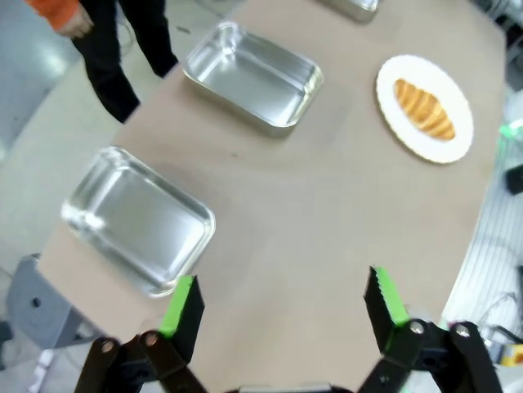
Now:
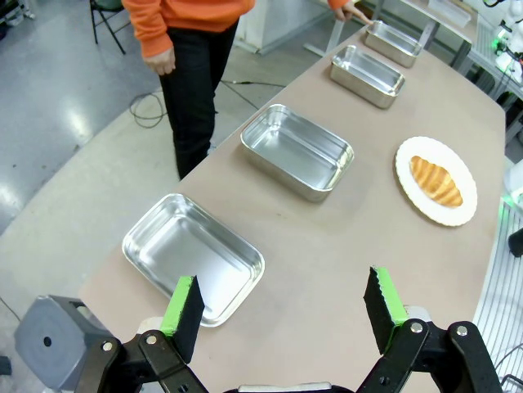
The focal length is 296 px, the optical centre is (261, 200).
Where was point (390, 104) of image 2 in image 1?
[371, 17]
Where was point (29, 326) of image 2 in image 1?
[18, 289]
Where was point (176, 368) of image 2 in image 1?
on the gripper
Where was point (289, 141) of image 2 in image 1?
[249, 64]
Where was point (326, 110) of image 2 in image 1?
[293, 26]
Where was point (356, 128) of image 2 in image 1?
[330, 46]
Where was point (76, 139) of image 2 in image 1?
[46, 82]
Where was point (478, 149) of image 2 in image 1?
[474, 73]
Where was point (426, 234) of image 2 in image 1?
[411, 171]
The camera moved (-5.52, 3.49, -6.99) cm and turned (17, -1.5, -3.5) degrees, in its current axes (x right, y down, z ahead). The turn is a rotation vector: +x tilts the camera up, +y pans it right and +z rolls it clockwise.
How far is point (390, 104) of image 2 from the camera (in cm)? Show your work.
Match in image 1: (371, 17)
Lens distortion: too large to triangulate
Estimated depth ≈ 64.4 cm
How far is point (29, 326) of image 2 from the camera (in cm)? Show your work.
Match in image 1: (18, 289)
Lens distortion: too large to triangulate
Estimated depth ≈ 70.8 cm
